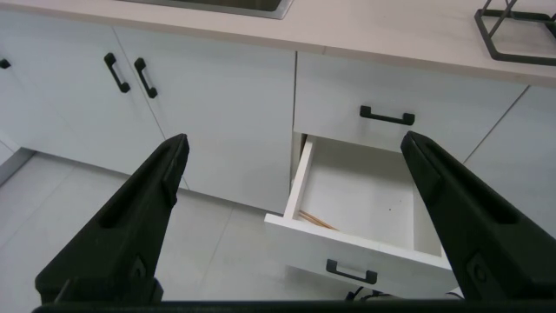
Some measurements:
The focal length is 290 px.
Range to the surface at (113, 152)? Reply in plain English.

The range from the camera to the surface at (113, 152) is 992 mm.

Guess how far the surface at (502, 39) is from the lens. Reply in plain English.

The photo places the surface at (502, 39) at a depth of 483 mm.

Point to any drawer, then give the depth in mm.

(373, 200), 749 mm

